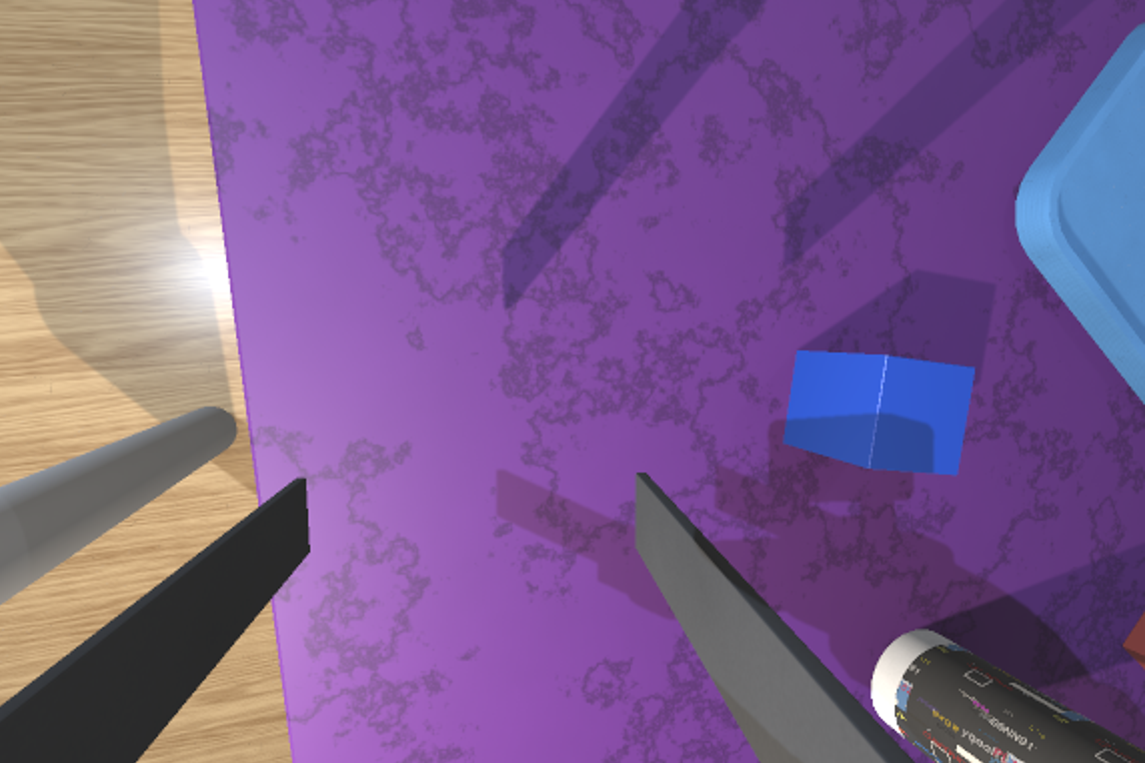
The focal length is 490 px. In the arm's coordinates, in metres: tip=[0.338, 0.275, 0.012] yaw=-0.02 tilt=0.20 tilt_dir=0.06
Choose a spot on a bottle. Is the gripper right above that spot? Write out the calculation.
Bottle: pixel (999, 721)
Where the gripper would land: (443, 437)
Error right in the picture ≈ 0.276 m
Error up in the picture ≈ -0.153 m
Picture right, in the arm's axes = (cos(yaw), sin(yaw)) = (cos(-0.02), sin(-0.02)) = (1.000, -0.020)
Picture up, in the arm's axes = (-sin(yaw), cos(yaw)) = (0.020, 1.000)
Move = error right * picture right + error up * picture up = 0.276 * (1.000, -0.020) + (-0.153) * (0.020, 1.000) = (0.273, -0.159) m
Goal = tip + move = (0.338, 0.275) + (0.273, -0.159) = (0.611, 0.116) m
Length of the move = sqrt(0.273^2 + (-0.159)^2) = 0.316 m
Lined up (within 0.02 m)? 0.316 >= 0.02, so no
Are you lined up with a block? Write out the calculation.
Block: pixel (879, 411)
Where the gripper would land: (443, 437)
Error right in the picture ≈ 0.200 m
Error up in the picture ≈ 0.011 m
Picture right, in the arm's axes = (cos(yaw), sin(yaw)) = (cos(-0.02), sin(-0.02)) = (1.000, -0.020)
Picture up, in the arm's axes = (-sin(yaw), cos(yaw)) = (0.020, 1.000)
Move = error right * picture right + error up * picture up = 0.200 * (1.000, -0.020) + 0.011 * (0.020, 1.000) = (0.200, 0.007) m
Goal = tip + move = (0.338, 0.275) + (0.200, 0.007) = (0.538, 0.282) m
Length of the move = sqrt(0.200^2 + 0.007^2) = 0.200 m
Lined up (within 0.02 m)? 0.200 >= 0.02, so no
